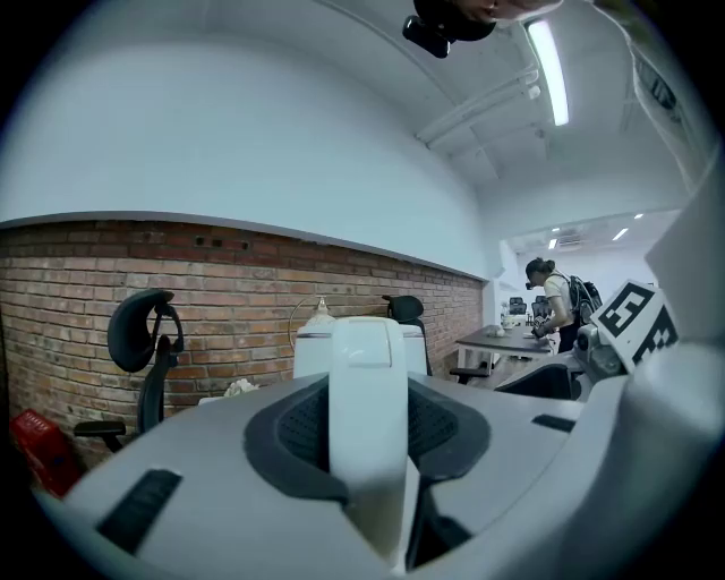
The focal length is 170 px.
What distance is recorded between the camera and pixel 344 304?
911mm

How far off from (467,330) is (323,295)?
1968mm

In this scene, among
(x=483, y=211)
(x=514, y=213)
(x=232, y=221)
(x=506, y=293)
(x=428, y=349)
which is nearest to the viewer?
(x=232, y=221)

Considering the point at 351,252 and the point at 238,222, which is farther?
the point at 351,252

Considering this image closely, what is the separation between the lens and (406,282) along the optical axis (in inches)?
48.91

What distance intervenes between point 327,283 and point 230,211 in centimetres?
53.6

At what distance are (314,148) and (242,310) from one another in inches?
32.95

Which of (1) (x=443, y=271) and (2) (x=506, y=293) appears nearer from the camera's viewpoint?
(1) (x=443, y=271)

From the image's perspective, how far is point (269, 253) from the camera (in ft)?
2.26

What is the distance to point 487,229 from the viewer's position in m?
2.46

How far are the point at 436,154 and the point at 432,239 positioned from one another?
1.30m

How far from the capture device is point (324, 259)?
2.805 feet

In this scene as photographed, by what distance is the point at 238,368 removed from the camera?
572 mm

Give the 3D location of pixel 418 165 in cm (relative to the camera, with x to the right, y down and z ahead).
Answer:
(50.4, -111.9, 131.1)

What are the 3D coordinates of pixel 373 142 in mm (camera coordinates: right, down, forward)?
(72, -1026, 971)

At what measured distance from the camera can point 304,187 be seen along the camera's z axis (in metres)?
0.67

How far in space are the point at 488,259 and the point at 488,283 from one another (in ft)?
1.30

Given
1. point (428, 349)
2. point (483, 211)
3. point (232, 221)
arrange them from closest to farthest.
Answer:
1. point (232, 221)
2. point (428, 349)
3. point (483, 211)

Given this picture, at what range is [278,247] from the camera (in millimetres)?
715

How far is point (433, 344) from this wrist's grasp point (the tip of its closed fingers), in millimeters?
1517

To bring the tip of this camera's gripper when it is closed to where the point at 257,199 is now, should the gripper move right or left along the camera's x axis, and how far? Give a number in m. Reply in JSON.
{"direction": "left", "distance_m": 0.408}

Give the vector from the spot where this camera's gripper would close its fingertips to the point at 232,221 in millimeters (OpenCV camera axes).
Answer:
(-481, -300, 399)

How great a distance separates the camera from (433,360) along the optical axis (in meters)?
1.41

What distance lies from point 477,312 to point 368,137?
2542mm

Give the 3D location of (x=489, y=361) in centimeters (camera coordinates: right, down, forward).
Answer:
(185.6, 106.7, 204.8)

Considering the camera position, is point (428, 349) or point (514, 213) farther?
point (514, 213)

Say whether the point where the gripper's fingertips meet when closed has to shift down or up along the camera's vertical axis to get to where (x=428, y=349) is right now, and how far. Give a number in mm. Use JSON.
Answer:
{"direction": "down", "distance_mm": 470}
